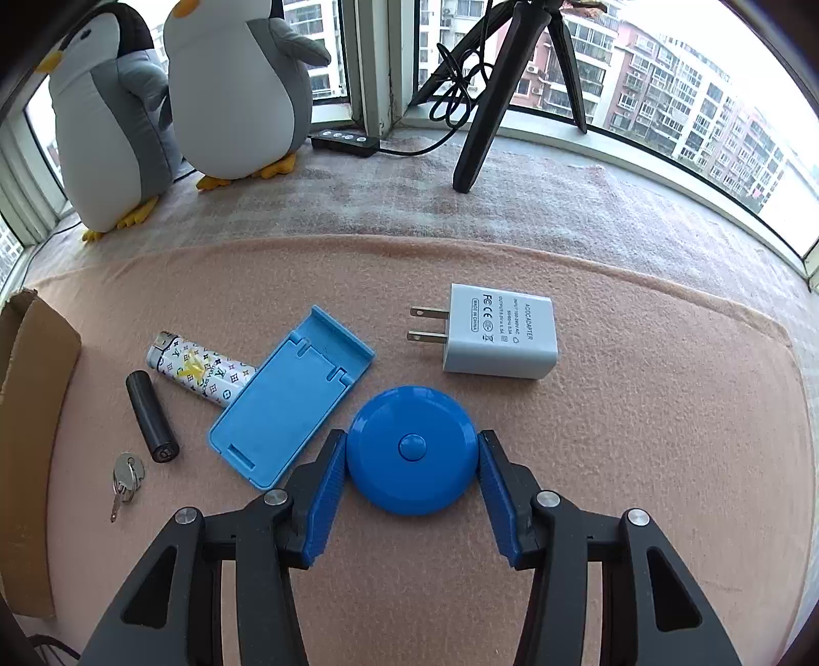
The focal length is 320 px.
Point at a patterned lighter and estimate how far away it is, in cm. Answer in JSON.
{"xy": [203, 371], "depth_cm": 12.8}
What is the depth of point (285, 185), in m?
0.21
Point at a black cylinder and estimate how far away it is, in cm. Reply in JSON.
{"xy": [160, 442], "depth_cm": 10.8}
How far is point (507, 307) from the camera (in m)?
0.13
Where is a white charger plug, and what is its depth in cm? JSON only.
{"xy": [501, 334], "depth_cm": 12.3}
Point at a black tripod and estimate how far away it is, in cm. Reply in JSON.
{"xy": [499, 93], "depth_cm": 14.8}
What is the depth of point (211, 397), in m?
0.12
